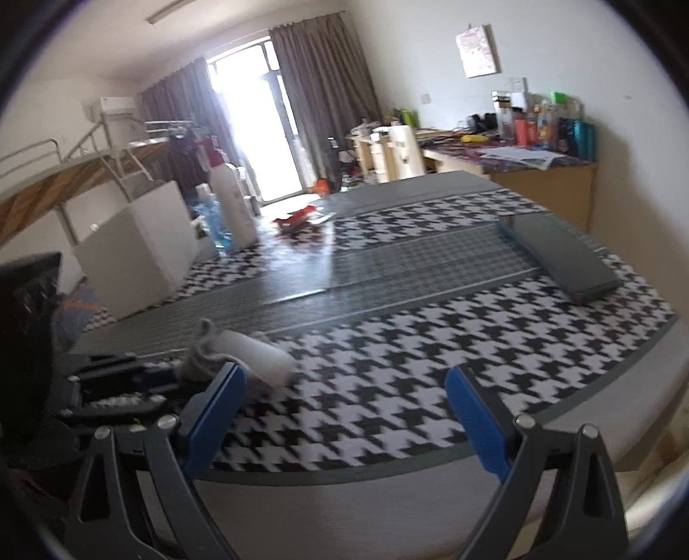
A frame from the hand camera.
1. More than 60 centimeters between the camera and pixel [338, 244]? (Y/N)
N
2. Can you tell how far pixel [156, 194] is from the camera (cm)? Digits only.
33
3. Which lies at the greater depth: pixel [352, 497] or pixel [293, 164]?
pixel [293, 164]
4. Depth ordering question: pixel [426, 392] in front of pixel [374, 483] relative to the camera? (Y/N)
N
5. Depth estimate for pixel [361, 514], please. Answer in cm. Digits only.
10
